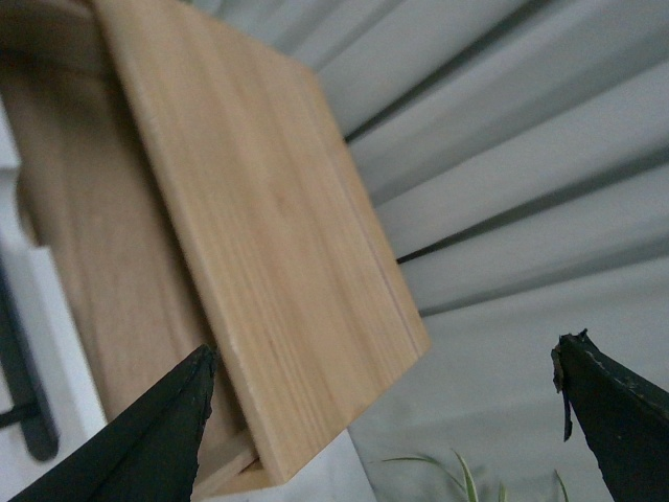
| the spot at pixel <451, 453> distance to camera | 506 millimetres |
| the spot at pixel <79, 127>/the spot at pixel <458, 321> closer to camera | The spot at pixel <79, 127> |
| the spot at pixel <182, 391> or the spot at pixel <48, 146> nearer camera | The spot at pixel <182, 391> |
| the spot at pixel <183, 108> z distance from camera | 281 millimetres |
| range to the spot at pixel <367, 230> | 436 millimetres |
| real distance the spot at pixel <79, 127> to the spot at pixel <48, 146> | 33 millimetres |
